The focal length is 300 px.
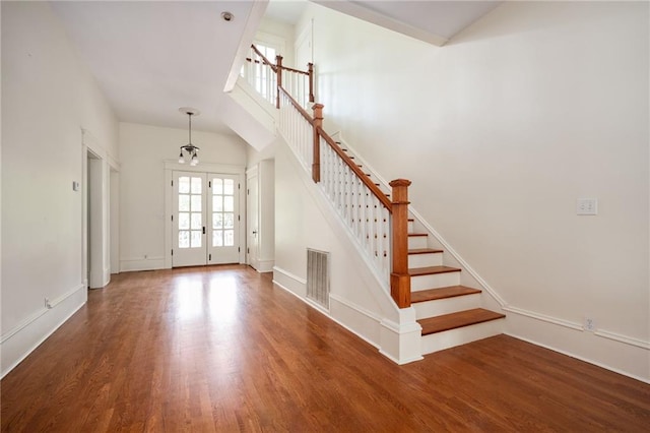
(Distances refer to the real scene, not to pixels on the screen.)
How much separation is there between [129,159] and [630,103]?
755 cm

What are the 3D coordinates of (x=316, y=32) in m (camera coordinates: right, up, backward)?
(-0.17, 3.70, -5.98)

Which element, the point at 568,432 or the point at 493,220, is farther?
the point at 493,220

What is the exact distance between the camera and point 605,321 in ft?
7.09

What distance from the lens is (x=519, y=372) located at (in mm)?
2100

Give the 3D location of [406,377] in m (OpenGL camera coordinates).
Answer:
(0.56, -1.11, -2.05)

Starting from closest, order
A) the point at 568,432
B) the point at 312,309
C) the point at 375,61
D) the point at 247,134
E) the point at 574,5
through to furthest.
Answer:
the point at 568,432, the point at 574,5, the point at 312,309, the point at 375,61, the point at 247,134

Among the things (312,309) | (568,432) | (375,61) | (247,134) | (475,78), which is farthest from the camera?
(247,134)

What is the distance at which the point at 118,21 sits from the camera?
9.73 ft

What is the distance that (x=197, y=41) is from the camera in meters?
3.27

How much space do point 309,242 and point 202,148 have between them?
14.6 feet

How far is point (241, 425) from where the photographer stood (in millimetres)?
1587

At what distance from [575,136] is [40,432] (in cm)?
389

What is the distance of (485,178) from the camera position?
2936 millimetres

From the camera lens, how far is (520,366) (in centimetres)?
218

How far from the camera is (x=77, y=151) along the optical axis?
11.8ft

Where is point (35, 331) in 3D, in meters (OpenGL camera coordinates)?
(-2.50, -0.99, -2.57)

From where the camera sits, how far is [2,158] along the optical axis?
2100 millimetres

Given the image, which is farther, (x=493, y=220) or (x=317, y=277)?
(x=317, y=277)

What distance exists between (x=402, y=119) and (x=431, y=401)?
3.21 m

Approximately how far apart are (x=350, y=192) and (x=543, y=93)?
183 cm

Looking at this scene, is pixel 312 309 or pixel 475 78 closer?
pixel 475 78

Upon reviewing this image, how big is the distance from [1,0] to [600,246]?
15.3ft
